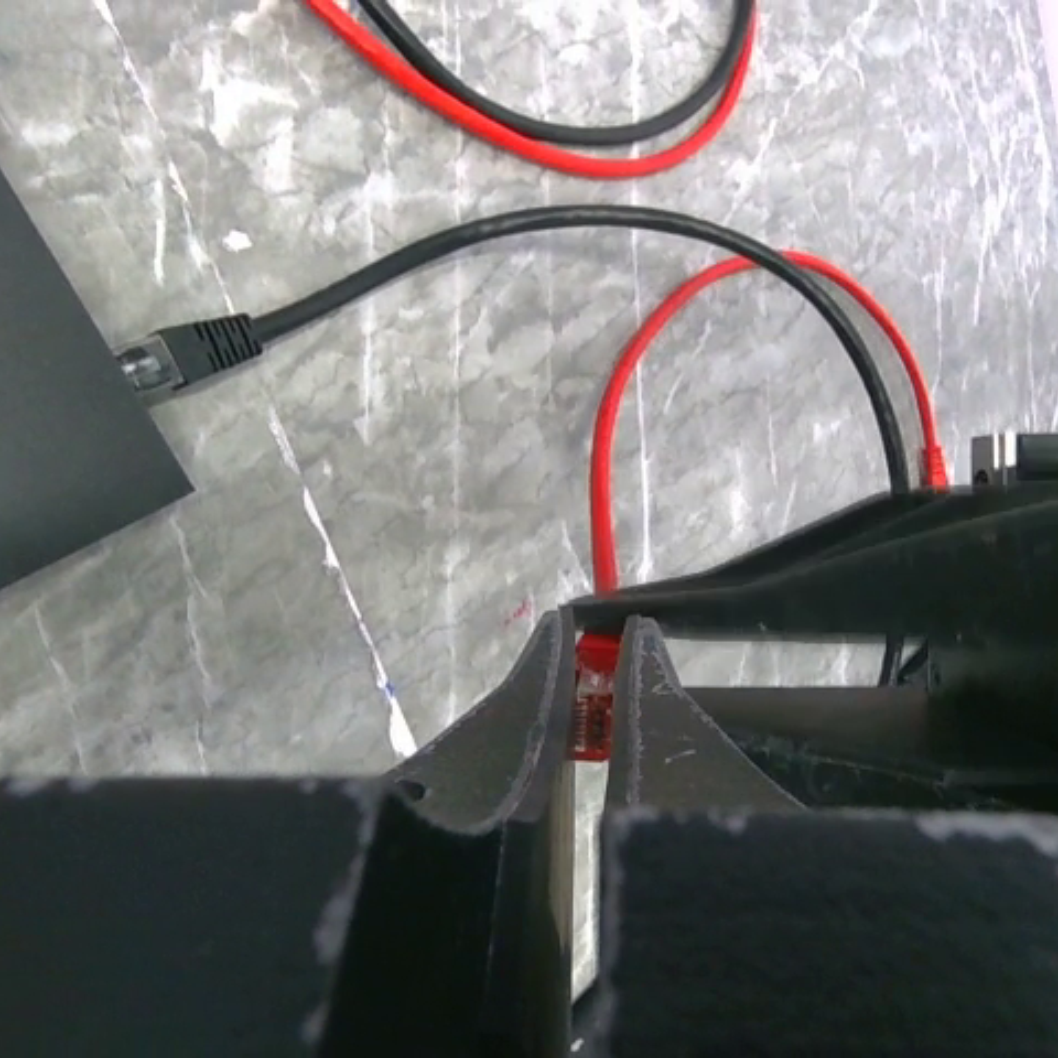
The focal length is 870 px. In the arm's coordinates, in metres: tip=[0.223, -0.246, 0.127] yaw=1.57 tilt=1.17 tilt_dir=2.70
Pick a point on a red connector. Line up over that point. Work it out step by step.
Red connector: at (598, 651)
Where the gripper would land: (320, 627)
Gap right in the picture ≈ -0.017 m (as if seen from straight overhead; perspective puts the point's pixel right of the landing spot)
Gap up in the picture ≈ -0.001 m
Picture right, in the arm's axes = (cos(yaw), sin(yaw)) = (cos(1.57), sin(1.57)) = (0.001, 1.000)
Picture up, in the arm's axes = (-sin(yaw), cos(yaw)) = (-1.000, 0.001)
Move = gap right × picture right + gap up × picture up = -0.017 × (0.001, 1.000) + (-0.001) × (-1.000, 0.001) = (0.001, -0.017) m
New position = tip + move = (0.223, -0.246) + (0.001, -0.017) = (0.224, -0.263) m
Length of the move = √(0.001² + (-0.017)²) = 0.017 m
Lined up already (within 0.02 m)? 0.017 < 0.02, so yes
